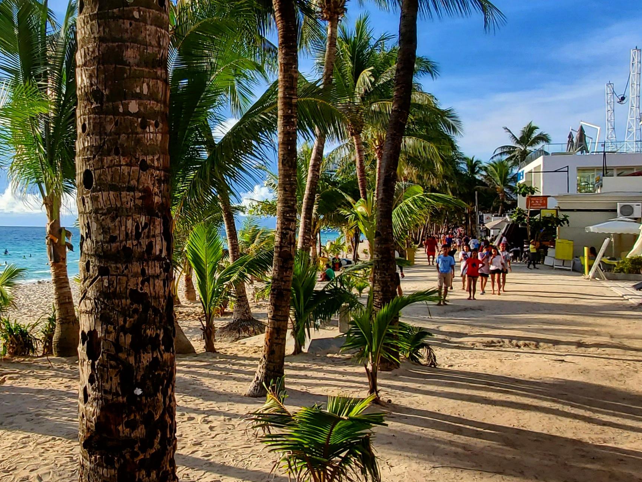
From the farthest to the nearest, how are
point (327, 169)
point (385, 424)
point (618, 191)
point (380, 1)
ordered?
point (618, 191) → point (327, 169) → point (380, 1) → point (385, 424)

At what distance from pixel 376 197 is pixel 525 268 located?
2536cm

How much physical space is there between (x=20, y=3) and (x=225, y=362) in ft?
19.1

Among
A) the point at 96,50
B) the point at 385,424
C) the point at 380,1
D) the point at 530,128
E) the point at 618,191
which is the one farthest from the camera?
the point at 530,128

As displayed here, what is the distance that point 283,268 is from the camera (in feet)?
23.5

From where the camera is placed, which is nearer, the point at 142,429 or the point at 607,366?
the point at 142,429

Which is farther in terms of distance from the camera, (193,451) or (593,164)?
(593,164)

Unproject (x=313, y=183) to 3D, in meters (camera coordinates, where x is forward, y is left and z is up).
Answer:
(11.29, 0.20, 0.99)

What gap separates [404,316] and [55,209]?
28.1 ft

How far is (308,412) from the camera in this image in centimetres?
413

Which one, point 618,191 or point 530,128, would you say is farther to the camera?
point 530,128

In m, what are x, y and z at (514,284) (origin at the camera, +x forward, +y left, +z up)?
(23.60, -6.20, -1.42)

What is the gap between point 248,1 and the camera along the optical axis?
10.6m

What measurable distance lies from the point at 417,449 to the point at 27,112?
19.3 ft

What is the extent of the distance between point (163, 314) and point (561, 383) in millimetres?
7660

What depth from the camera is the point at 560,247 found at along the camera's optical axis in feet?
106

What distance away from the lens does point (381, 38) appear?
22445mm

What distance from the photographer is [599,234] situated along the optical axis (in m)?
37.2

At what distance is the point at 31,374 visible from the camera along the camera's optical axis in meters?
8.38

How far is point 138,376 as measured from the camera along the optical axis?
2070mm

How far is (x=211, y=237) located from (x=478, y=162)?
170ft

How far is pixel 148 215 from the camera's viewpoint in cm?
210

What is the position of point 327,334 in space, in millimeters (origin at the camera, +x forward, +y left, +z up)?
(12155, -40, -1679)
